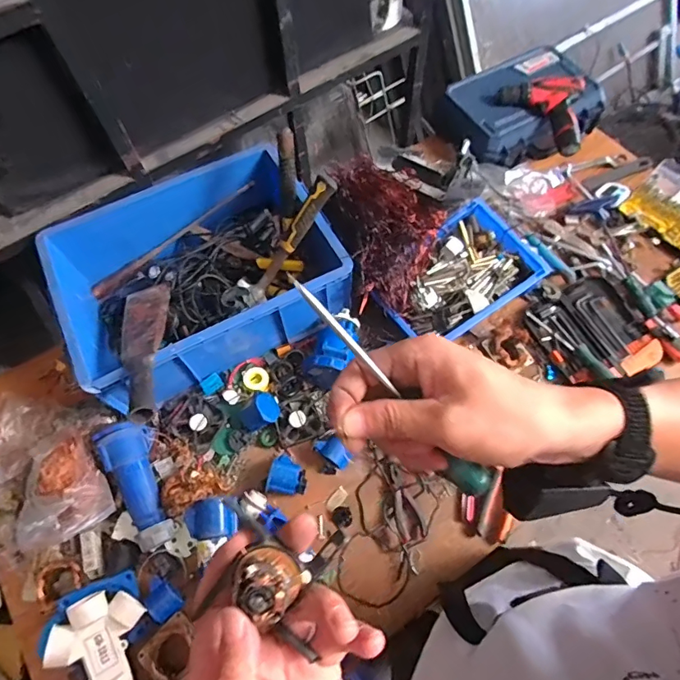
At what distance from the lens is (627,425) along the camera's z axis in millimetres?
257

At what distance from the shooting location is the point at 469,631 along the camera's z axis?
494mm

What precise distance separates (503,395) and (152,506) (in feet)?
2.264

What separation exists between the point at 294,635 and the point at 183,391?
69.8 cm

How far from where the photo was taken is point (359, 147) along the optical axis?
1.529 metres

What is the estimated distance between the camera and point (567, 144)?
1.046 metres

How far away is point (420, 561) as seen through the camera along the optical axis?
0.768 metres

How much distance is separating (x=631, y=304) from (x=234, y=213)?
88.0 centimetres

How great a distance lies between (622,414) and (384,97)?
1500mm

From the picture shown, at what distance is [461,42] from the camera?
1.764 metres

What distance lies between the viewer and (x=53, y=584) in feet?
2.464

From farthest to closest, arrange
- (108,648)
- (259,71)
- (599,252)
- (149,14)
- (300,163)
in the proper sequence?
(300,163), (599,252), (259,71), (149,14), (108,648)

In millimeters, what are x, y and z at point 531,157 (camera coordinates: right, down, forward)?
(459, -438, 1100)

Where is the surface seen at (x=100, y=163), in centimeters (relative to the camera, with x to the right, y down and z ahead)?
(-44.2, -32.5, 84.7)

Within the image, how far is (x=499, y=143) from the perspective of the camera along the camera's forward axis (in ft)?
3.507

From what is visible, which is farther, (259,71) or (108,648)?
(259,71)

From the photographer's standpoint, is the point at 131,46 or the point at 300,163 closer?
the point at 131,46

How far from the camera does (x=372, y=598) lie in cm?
75.5

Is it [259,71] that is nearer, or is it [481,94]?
[259,71]

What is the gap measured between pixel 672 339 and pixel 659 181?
437mm

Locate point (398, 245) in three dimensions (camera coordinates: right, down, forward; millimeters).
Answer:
(109, -176, 853)

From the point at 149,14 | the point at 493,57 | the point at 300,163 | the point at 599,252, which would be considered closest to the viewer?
the point at 149,14

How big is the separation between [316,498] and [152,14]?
858mm
